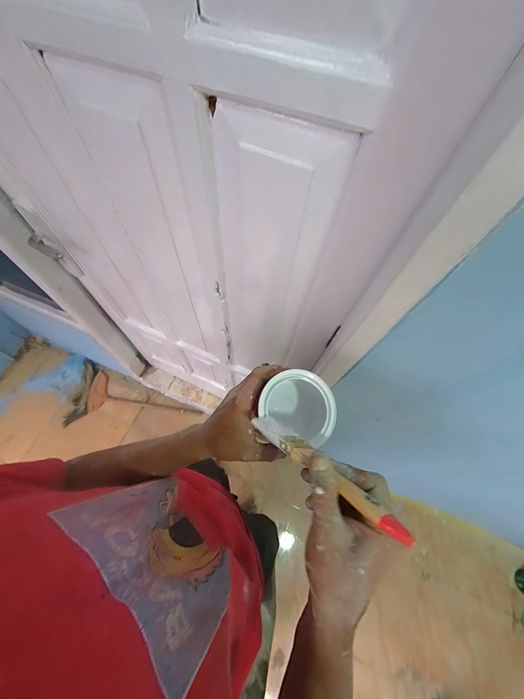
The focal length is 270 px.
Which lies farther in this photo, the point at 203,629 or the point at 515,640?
the point at 515,640

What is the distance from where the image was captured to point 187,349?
100.3 cm

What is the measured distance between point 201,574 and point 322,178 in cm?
45.4

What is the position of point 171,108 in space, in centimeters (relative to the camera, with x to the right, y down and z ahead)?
(-10.6, -28.2, 30.2)

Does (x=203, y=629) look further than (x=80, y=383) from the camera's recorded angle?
No

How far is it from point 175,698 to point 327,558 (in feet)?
0.46

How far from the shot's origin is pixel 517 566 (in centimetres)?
124.8

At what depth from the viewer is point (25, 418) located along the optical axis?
1515 millimetres

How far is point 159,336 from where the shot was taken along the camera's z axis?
3.463ft

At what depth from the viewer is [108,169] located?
44.9 cm

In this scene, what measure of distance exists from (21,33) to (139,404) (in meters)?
1.48

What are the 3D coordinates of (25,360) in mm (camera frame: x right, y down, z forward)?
(-1438, 63, 1622)

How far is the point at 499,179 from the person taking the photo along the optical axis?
177mm

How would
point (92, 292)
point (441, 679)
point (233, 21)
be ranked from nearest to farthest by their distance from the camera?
point (233, 21), point (92, 292), point (441, 679)

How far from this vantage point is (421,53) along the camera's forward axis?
0.636ft

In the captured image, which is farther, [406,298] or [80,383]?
[80,383]

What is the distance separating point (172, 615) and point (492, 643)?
5.845 ft

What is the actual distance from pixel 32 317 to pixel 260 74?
175.2 centimetres

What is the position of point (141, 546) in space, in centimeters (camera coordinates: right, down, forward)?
(-12.1, 19.7, 27.4)

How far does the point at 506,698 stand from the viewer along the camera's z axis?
3.640ft

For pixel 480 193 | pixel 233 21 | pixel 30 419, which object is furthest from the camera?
pixel 30 419

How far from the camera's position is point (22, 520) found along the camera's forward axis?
0.766ft

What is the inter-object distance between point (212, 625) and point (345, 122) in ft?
1.61
